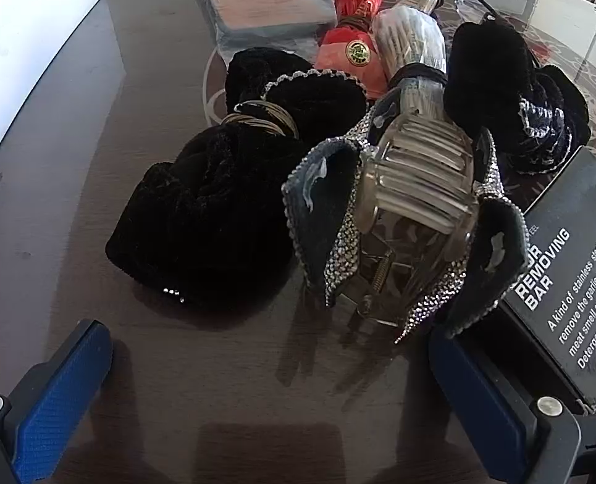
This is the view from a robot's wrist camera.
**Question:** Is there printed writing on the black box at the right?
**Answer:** Yes, in white letters.

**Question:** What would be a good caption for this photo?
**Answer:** A two-fingered gripper reaches toward hair accessories and small packages on a dark, shiny table.

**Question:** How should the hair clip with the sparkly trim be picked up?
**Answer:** Grip it gently around its body so the sparkly trim and the teeth aren't damaged.

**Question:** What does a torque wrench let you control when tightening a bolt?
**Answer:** It lets you control how much turning force is applied to the bolt.

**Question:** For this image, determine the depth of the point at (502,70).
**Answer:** around 4.4 inches

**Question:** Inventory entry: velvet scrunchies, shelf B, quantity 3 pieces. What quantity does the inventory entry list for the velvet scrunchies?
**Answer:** The entry lists 3 pieces.

